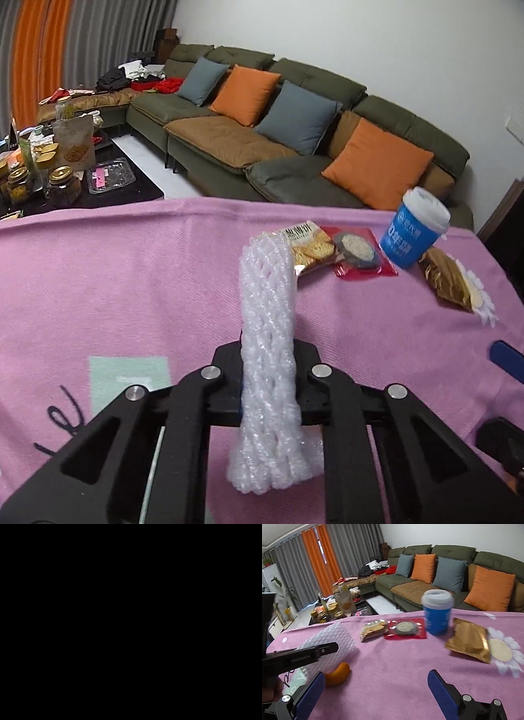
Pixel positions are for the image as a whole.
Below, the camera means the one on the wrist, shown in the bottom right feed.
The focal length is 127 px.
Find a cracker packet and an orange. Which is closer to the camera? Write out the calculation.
Cracker packet: pixel (374, 630), depth: about 26.0 cm
Orange: pixel (338, 677), depth: about 18.3 cm
Comparison: 18.3 < 26.0
Closer to the camera: orange
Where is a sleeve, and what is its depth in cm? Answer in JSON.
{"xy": [347, 639], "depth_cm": 22.7}
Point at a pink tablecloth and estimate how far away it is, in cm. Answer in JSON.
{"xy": [395, 690], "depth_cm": 16.0}
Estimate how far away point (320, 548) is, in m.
2.621
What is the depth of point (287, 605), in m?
2.775
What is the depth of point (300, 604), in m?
3.302
